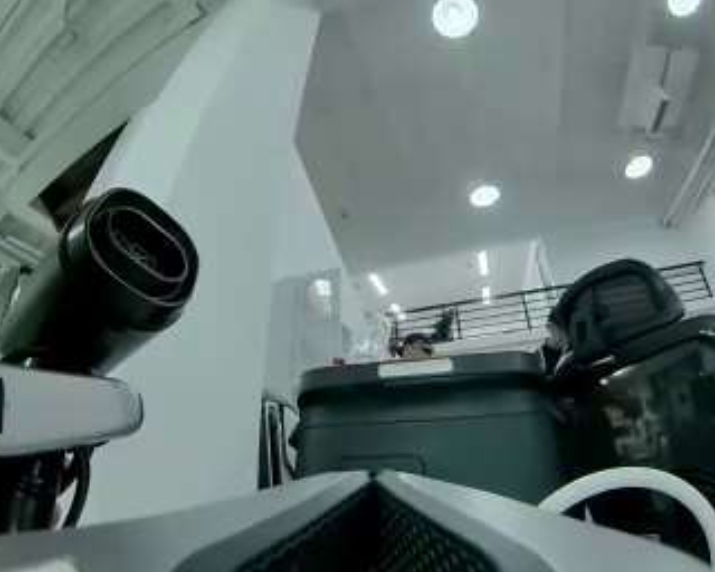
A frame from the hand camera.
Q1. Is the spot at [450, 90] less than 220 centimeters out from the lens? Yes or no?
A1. No

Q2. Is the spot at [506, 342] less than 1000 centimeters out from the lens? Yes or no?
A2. Yes

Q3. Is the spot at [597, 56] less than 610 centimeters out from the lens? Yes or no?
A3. Yes

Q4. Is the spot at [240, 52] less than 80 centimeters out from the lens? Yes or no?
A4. Yes

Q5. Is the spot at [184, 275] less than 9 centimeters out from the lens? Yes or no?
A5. No

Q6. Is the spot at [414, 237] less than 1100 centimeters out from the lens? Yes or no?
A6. Yes

